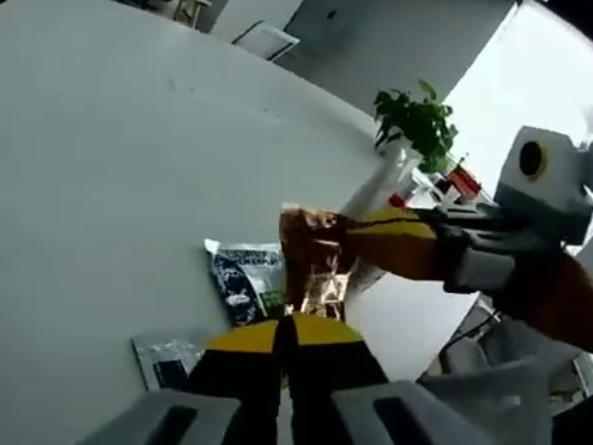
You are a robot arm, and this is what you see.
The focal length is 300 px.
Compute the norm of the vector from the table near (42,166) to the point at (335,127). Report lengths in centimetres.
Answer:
Roughly 89 cm.
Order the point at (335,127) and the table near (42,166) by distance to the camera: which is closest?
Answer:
The table near (42,166).
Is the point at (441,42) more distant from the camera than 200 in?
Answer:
No.
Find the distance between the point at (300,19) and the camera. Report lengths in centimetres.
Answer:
Roughly 314 cm.
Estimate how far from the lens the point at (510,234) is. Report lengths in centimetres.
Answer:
Roughly 15 cm.
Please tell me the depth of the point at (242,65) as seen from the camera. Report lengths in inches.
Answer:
Roughly 34 in.
